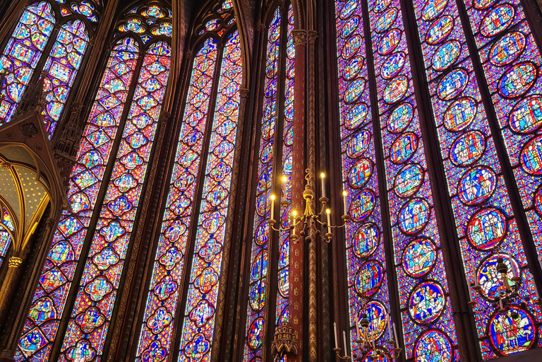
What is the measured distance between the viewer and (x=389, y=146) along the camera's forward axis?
9773mm

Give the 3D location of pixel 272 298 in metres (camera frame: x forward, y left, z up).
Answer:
(10.04, -0.02, -2.13)

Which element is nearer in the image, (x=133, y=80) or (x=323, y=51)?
(x=323, y=51)

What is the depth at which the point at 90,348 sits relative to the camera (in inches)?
468

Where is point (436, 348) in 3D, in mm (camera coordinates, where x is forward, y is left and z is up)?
(7379, -2208, -2236)

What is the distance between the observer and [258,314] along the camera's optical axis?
10.3 metres

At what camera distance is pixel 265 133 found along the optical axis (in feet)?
42.4

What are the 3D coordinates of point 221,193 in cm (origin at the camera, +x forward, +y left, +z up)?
(1304, 117, -29)

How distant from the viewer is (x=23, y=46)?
597 inches

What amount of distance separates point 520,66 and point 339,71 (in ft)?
13.5

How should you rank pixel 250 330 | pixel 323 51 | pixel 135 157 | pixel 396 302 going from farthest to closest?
pixel 135 157, pixel 323 51, pixel 250 330, pixel 396 302

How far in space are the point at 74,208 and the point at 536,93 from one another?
10.5 m

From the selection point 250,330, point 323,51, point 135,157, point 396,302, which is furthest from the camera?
point 135,157

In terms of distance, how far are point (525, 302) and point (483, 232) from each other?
117cm

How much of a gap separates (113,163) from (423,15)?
8.59m

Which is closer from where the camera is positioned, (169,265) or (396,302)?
(396,302)

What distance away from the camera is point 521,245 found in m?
7.14

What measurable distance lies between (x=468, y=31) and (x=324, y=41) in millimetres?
3683

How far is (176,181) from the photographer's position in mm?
14141

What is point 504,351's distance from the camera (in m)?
6.71

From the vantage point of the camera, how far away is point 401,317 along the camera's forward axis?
8.02 metres

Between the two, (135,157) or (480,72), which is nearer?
(480,72)

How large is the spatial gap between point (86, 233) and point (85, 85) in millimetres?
4378
